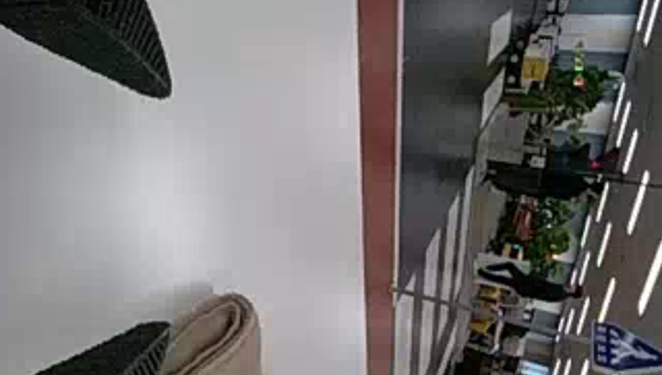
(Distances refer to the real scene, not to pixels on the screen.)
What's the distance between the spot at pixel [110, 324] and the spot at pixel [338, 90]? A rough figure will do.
33 centimetres
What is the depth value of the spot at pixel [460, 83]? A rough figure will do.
474 centimetres
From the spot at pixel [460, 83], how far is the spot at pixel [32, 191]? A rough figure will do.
489 centimetres
